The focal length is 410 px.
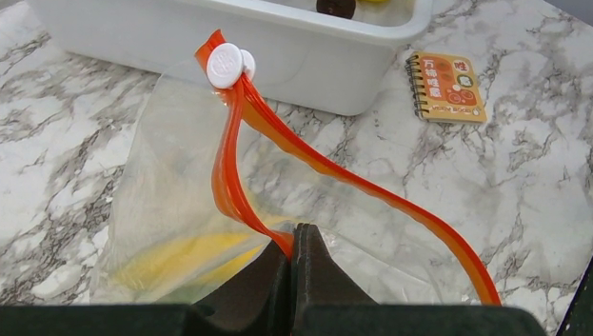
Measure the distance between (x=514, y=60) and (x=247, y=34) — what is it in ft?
1.238

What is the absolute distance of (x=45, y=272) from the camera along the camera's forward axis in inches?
14.19

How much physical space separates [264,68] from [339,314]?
1.305 feet

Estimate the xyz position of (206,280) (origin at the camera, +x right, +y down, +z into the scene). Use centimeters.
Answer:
(-7.7, 9.7, 35.6)

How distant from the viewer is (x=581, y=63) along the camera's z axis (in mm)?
551

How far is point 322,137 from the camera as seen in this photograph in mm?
455

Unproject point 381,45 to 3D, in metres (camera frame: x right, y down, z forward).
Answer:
(0.070, -0.101, 0.338)

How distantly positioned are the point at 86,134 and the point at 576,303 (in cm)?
51.5

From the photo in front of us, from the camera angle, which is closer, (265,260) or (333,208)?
(265,260)

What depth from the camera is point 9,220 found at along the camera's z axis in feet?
1.257

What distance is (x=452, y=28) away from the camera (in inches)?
22.35

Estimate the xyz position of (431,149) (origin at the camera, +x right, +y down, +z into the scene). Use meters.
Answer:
(0.152, -0.020, 0.457)

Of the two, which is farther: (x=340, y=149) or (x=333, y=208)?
(x=340, y=149)

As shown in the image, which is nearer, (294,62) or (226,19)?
(226,19)

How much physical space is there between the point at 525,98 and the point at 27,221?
566 mm

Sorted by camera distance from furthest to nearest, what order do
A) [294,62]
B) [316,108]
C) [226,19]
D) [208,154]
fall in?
[316,108], [208,154], [294,62], [226,19]

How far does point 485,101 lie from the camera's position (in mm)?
501

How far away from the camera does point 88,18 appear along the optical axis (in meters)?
0.413

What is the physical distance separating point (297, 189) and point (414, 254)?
131mm

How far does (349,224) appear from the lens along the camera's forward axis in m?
0.402

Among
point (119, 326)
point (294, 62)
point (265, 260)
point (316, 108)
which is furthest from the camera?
point (316, 108)

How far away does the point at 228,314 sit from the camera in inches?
2.84

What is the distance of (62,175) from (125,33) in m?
0.152
